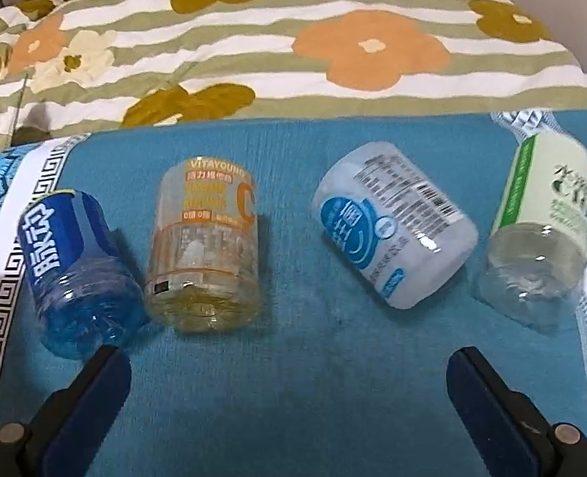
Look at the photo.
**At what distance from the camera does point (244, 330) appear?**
approx. 214 millimeters

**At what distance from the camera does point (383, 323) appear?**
approx. 210 millimeters

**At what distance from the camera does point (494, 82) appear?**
approx. 577 millimeters

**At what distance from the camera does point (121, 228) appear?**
approx. 258 millimeters

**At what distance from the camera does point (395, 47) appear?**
approx. 649 millimeters

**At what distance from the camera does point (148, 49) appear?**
approx. 734 millimeters

